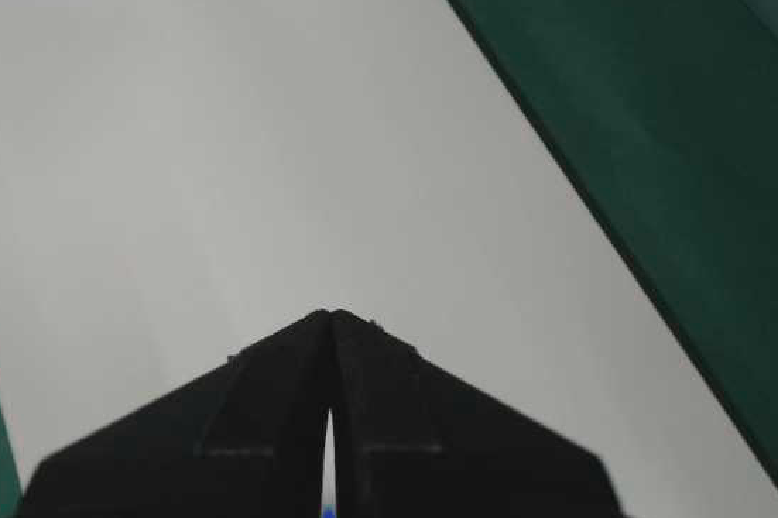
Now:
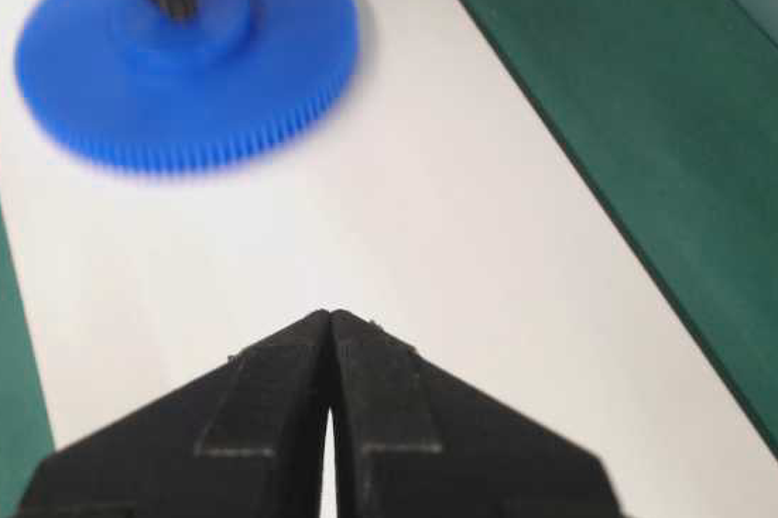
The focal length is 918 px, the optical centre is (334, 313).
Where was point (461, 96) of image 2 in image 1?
[436, 69]
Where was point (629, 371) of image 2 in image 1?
[606, 363]
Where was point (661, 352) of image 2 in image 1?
[640, 343]
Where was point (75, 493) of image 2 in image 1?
on the gripper
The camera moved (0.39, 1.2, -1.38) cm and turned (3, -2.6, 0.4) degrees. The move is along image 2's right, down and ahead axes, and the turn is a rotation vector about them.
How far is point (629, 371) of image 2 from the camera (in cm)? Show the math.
Match in image 1: (606, 363)
Lens distortion: small
Without the rotation = (606, 363) rotated by (-3, 2.6, -0.4) degrees = (654, 410)
Parallax in y = 410 − 371 = 39 px
Pixels from centre = 410 − 313 = 97 px
Depth = (focal length × move down − pixels from centre × move ahead) ÷ parallax = (918 × 1.2 − 97 × (-1.38)) ÷ 39 = (1101.6 − (-133.86)) ÷ 39 = 1235.46 ÷ 39 = 31.7 cm
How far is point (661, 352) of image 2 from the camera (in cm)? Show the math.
Match in image 1: (640, 343)
Lens distortion: small
Without the rotation = (640, 343) rotated by (-3, 2.6, -0.4) degrees = (688, 390)
Parallax in y = 390 − 352 = 38 px
Pixels from centre = 390 − 313 = 77 px
Depth = (focal length × move down − pixels from centre × move ahead) ÷ parallax = (918 × 1.2 − 77 × (-1.38)) ÷ 38 = (1101.6 − (-106.26)) ÷ 38 = 1207.86 ÷ 38 = 31.8 cm
